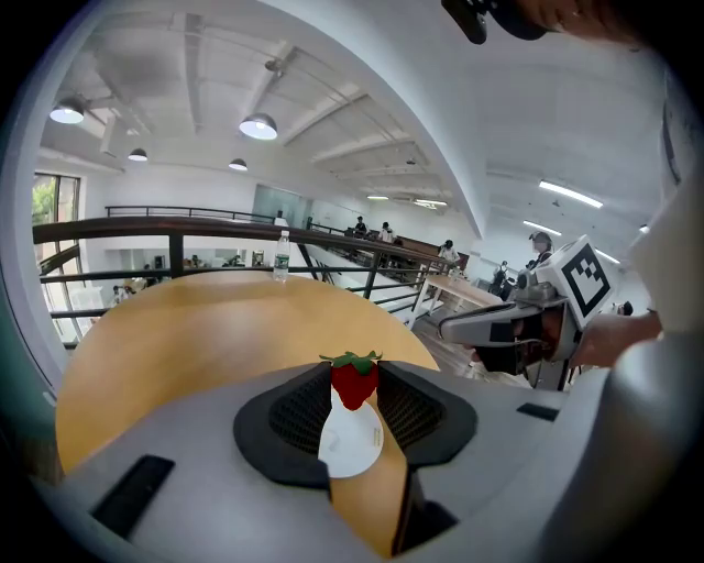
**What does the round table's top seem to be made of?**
It seems to be made of wood or a wood-look material.

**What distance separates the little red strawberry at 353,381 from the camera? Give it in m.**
Its depth is about 0.11 m.

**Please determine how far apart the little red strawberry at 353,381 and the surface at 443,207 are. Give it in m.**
I get 6.58 m.

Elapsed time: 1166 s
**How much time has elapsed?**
1166 s

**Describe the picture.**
A gripper holds a red strawberry above a round table with a white plate and a bottle, beside a railing in a large white room with people in the background.

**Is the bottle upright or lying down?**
Upright

